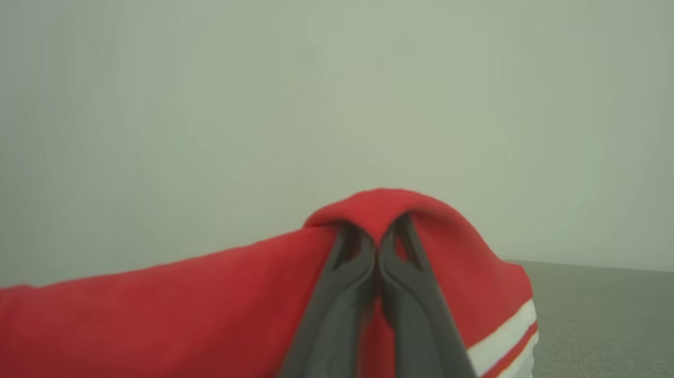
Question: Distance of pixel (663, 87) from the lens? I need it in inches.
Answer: 20.7

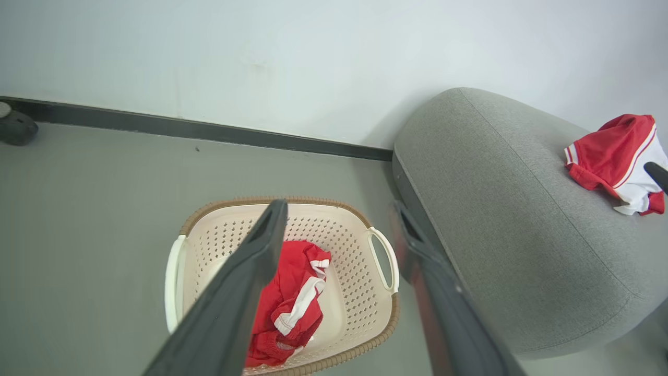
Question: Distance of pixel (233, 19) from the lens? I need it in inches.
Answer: 16.5

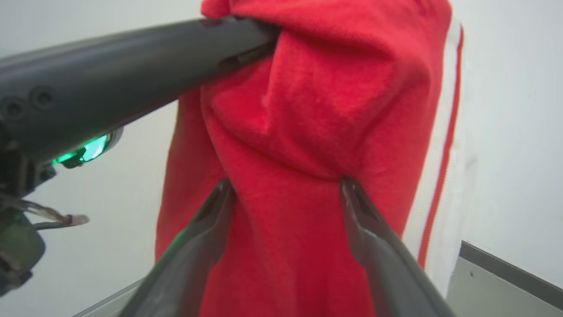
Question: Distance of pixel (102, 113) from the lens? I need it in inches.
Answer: 2.8

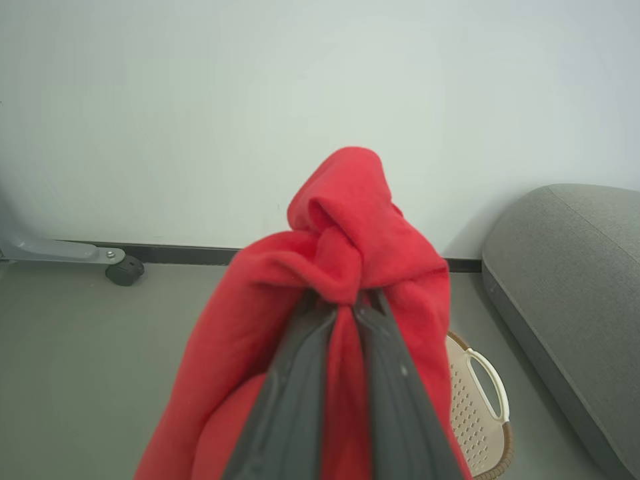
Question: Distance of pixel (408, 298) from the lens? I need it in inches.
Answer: 3.9

